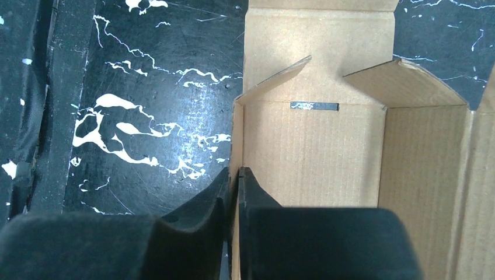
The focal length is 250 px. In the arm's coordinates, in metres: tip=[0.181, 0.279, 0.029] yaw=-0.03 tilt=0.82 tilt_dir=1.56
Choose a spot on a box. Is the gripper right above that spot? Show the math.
Box: pixel (355, 137)
Where the gripper would land: (235, 168)
Error right in the picture ≈ 0.074 m
Error up in the picture ≈ 0.020 m
Picture right, in the arm's axes = (cos(yaw), sin(yaw)) = (cos(-0.03), sin(-0.03)) = (1.000, -0.030)
Picture up, in the arm's axes = (-sin(yaw), cos(yaw)) = (0.030, 1.000)
Move = error right × picture right + error up × picture up = 0.074 × (1.000, -0.030) + 0.020 × (0.030, 1.000) = (0.075, 0.018) m
Goal = tip + move = (0.181, 0.279) + (0.075, 0.018) = (0.256, 0.297) m
Length of the move = √(0.075² + 0.018²) = 0.077 m
Lined up (within 0.02 m)? 0.077 ≥ 0.02, so no
